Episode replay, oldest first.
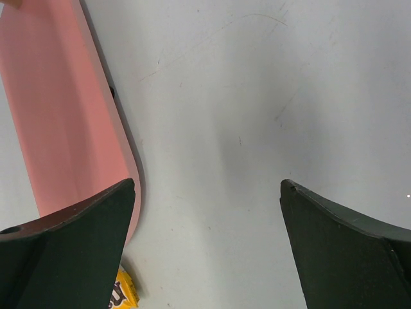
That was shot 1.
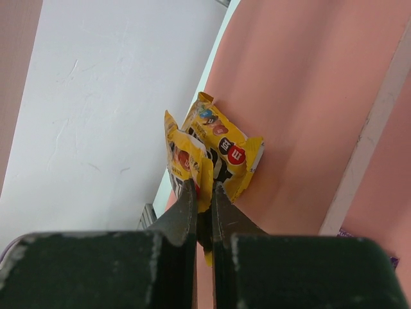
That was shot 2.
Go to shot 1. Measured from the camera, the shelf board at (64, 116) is 30.9 cm away.
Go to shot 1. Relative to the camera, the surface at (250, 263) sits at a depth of 23.5 cm.
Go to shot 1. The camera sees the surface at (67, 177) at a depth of 31.0 cm.
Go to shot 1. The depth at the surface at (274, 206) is 22.3 cm.
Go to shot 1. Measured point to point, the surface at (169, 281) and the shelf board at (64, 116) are 23.5 cm apart.
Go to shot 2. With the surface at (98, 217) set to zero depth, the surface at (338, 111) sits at -75.7 cm.
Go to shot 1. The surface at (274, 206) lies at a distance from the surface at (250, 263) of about 6.0 cm.
